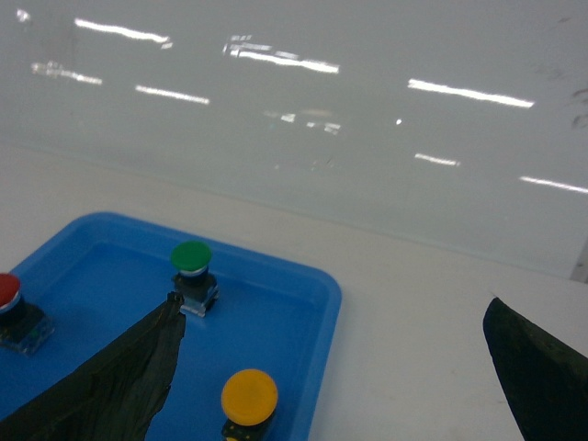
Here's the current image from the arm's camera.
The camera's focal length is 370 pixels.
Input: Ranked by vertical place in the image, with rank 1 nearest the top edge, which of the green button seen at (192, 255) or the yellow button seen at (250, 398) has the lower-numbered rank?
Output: the green button
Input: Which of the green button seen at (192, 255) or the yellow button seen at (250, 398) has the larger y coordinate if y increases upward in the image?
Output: the green button
